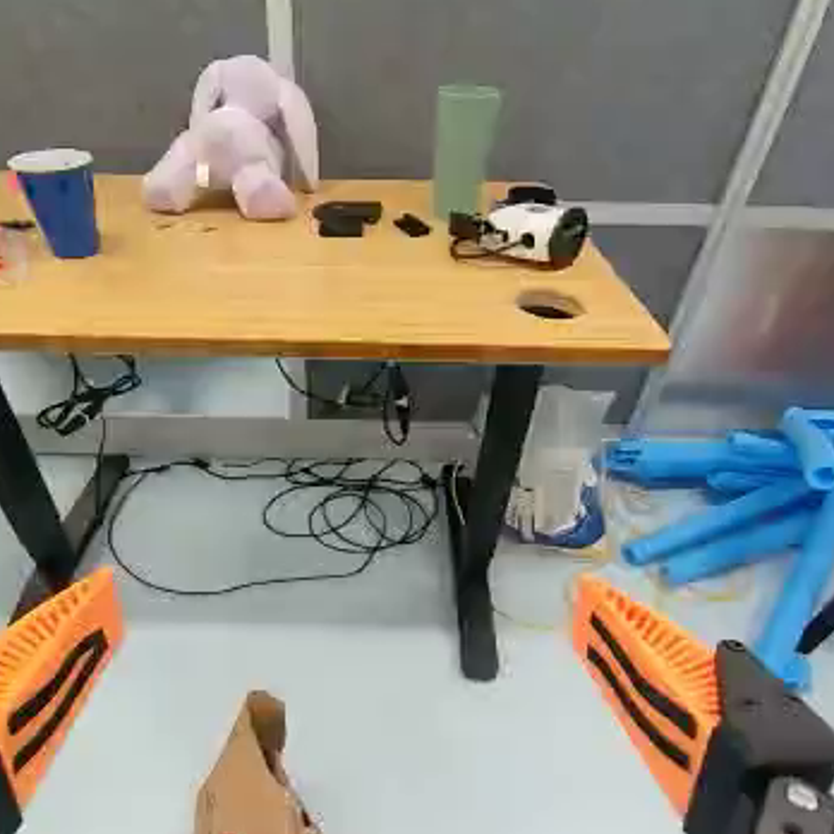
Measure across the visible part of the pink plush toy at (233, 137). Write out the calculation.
Physical size ≈ 21.5 cm
Opposite edges: (230, 188), (240, 57)
Size in the image = √((240 - 230)² + (188 - 57)²) = 131 px
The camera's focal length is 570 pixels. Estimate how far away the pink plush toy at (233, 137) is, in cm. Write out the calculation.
Distance from the camera = focal length · physical size / size in the image = 570 · 21.5 / 131 = 93.5 cm
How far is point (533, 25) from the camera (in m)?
0.93
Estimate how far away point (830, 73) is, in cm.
96.3
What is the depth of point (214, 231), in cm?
85.7
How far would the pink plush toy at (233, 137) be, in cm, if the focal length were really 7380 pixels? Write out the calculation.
Distance from the camera = focal length · physical size / size in the image = 7380 · 21.5 / 131 = 1211.2 cm
